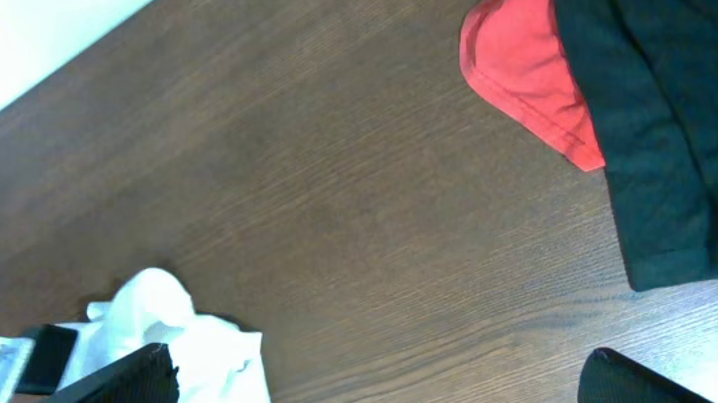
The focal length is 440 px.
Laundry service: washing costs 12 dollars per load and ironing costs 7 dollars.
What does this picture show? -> It shows a brown wood-grain surface with red, dark and white pieces of fabric around its edges.
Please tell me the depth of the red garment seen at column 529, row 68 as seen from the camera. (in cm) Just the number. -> 32.4
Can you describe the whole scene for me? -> A brown wood-grain surface fills most of the view, with red and dark fabric at the upper right and a crumpled white item at the lower left. Black gripper tips poke in along the bottom edge. A pale area cuts across the upper left corner, and light reflects off the surface at the lower right.
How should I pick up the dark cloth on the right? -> Pinch a fold or its edge gently and lift it slowly.
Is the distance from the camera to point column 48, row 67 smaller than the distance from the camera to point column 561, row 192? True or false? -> false
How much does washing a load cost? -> 12 dollars per load
